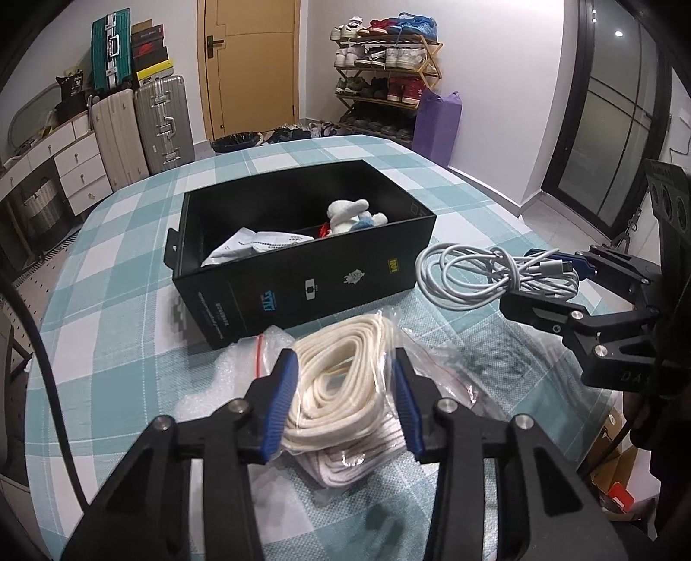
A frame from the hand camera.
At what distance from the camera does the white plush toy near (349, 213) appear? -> 8.2 inches
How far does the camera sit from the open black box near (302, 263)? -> 6.2 inches
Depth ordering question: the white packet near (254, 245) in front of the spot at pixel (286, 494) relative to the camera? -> no
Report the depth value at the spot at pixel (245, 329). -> 6.9 inches
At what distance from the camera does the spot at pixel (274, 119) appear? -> 83.5 inches
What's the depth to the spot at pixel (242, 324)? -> 6.7 inches
